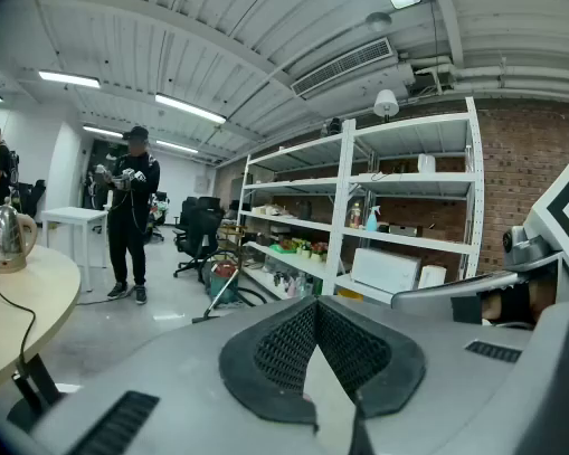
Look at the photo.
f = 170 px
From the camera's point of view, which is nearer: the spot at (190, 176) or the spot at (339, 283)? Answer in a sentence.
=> In the depth comparison of the spot at (190, 176) and the spot at (339, 283), the closer one is the spot at (339, 283).
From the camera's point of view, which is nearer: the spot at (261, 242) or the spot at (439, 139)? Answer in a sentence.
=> In the depth comparison of the spot at (261, 242) and the spot at (439, 139), the closer one is the spot at (439, 139).
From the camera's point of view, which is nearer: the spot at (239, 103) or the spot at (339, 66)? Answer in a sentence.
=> In the depth comparison of the spot at (239, 103) and the spot at (339, 66), the closer one is the spot at (339, 66).
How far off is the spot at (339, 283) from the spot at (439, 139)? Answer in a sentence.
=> The estimated distance from the spot at (339, 283) to the spot at (439, 139) is 1.46 m.
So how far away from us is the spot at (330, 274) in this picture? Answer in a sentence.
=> The spot at (330, 274) has a depth from the camera of 1.36 m.
